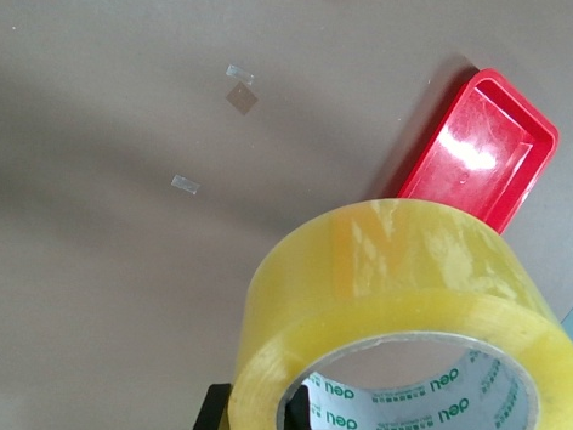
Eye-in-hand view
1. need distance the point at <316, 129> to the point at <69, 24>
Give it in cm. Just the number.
28.8
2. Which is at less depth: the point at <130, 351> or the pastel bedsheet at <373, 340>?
not found
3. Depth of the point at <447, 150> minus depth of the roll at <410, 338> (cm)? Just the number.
58.3
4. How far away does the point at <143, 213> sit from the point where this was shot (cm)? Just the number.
52.2
